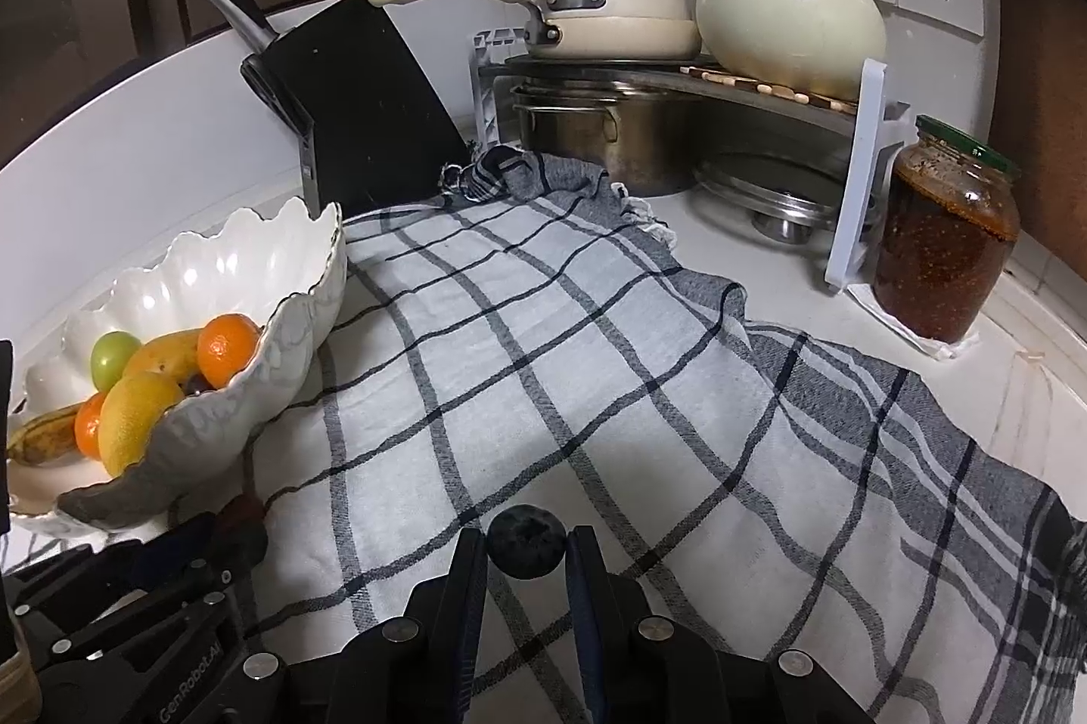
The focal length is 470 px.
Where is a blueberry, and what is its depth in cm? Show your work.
Location: (524, 538)
Opposite edges: (517, 578), (535, 506)
Span in the image = √((535 − 517)² + (578 − 506)²) = 74 px
Real span ≈ 1.9 cm
Depth = focal length × real span / span in the image = 470 × 1.9 / 74 = 12.1 cm
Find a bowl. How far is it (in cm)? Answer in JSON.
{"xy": [281, 272], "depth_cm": 29.4}
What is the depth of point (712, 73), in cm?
25.6
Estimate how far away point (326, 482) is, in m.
0.197
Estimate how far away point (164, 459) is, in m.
0.140
